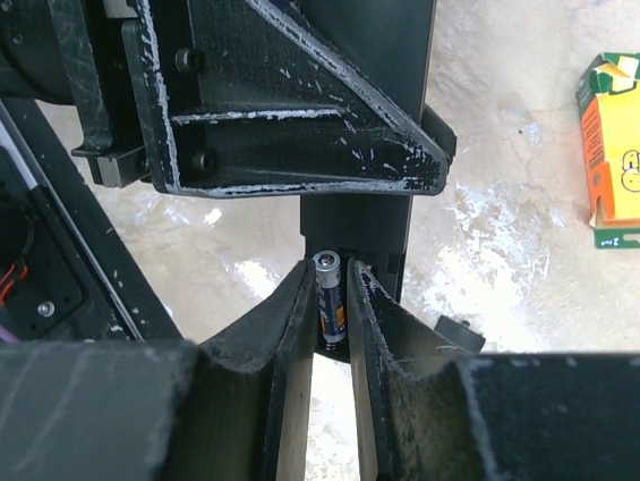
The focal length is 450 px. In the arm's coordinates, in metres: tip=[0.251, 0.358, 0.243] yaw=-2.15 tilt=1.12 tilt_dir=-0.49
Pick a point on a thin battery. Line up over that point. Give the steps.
Thin battery: pixel (326, 260)
Where the gripper would land: (329, 269)
Gap right in the image ≈ -0.001 m
Gap up in the image ≈ 0.003 m
Image right, in the arm's axes = (cos(yaw), sin(yaw)) = (cos(-2.15), sin(-2.15)) = (-0.547, -0.837)
Image up, in the arm's axes = (-sin(yaw), cos(yaw)) = (0.837, -0.547)
Move = gap right × image right + gap up × image up = -0.001 × (-0.547, -0.837) + 0.003 × (0.837, -0.547) = (0.003, -0.001) m
Goal = tip + move = (0.251, 0.358) + (0.003, -0.001) = (0.254, 0.357) m
Length of the move = √(0.003² + (-0.001)²) = 0.003 m
Lined up before moving (within 0.02 m)? 0.003 < 0.02, so yes
